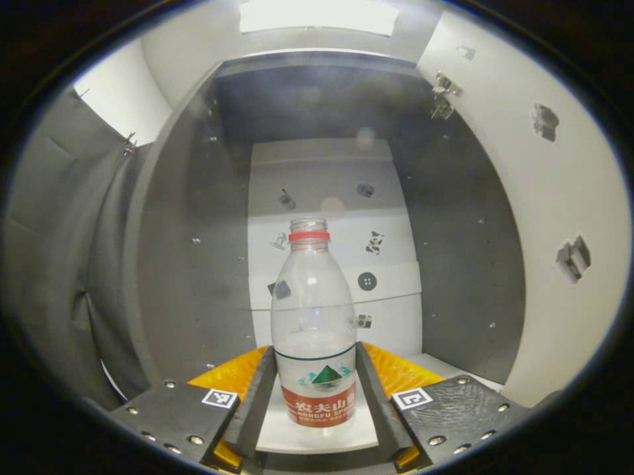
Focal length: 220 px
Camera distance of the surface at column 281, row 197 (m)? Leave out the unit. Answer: 0.435
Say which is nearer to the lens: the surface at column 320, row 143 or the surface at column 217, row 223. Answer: surface at column 217, row 223
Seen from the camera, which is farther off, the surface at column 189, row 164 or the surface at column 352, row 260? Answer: surface at column 352, row 260
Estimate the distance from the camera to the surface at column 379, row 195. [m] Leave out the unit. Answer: 0.443
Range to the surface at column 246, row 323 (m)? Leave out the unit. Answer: 0.328
